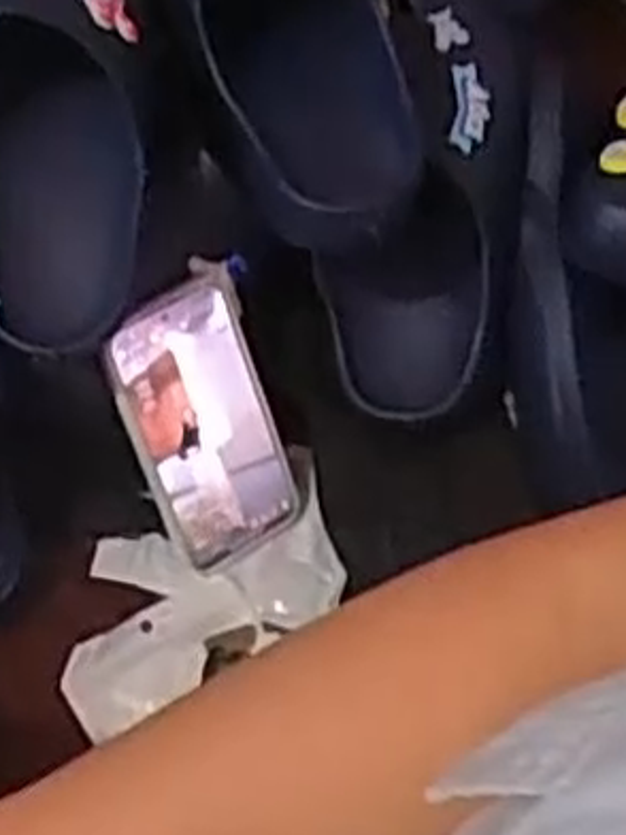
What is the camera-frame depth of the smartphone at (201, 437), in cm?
85.4
